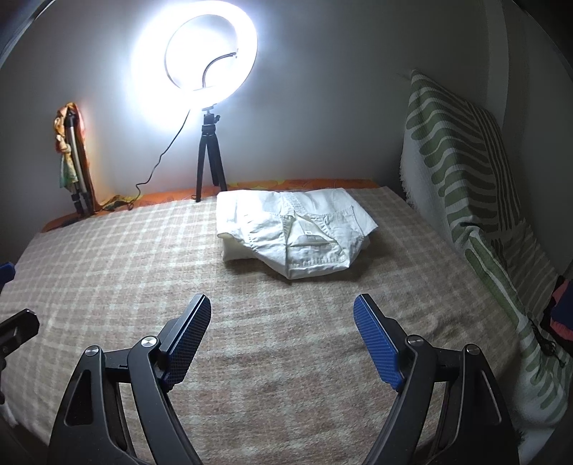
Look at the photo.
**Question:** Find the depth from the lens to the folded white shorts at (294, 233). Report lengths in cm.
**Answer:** 35.8 cm.

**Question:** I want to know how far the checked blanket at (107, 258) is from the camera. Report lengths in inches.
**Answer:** 12.9 in.

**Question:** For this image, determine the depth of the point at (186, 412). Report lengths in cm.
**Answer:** 15.9 cm.

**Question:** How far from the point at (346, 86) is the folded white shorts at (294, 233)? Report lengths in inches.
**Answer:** 17.1 in.

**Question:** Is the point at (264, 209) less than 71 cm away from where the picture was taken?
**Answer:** Yes.

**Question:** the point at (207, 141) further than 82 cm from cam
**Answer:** No.

